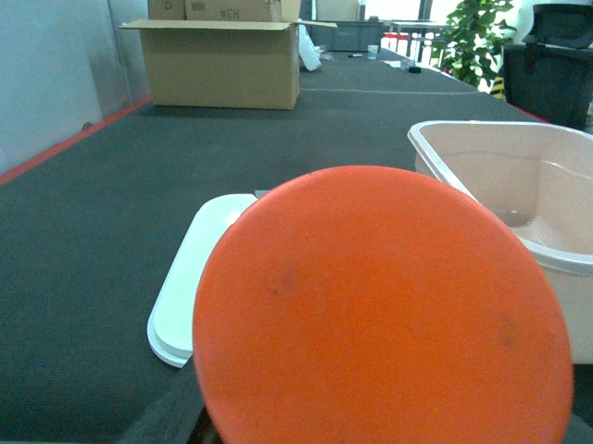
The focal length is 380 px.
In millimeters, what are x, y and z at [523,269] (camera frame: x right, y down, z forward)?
(39, 7, 66)

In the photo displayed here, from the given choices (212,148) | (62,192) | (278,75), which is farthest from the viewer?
(278,75)

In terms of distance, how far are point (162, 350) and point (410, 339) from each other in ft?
1.145

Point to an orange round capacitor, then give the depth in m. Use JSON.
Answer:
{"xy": [380, 305], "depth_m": 0.064}

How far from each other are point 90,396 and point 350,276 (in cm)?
35.6

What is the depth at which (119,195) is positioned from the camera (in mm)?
647

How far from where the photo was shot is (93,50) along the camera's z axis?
1.017 meters

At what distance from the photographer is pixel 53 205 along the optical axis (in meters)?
0.612

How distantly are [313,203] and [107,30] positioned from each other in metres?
1.300

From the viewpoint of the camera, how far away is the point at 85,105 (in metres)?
0.991

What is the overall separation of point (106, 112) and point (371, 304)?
1231 millimetres

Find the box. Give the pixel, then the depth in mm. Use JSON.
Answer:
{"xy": [189, 277], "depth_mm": 438}

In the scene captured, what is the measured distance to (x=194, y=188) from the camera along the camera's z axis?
0.679 metres

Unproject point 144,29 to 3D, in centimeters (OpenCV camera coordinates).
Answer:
(-45.3, -57.6, 106.6)

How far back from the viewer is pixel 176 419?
6.7 cm

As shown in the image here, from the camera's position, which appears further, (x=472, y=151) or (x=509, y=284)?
(x=472, y=151)

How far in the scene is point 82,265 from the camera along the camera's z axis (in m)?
0.476

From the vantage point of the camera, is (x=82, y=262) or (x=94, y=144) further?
(x=94, y=144)

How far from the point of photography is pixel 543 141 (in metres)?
0.509
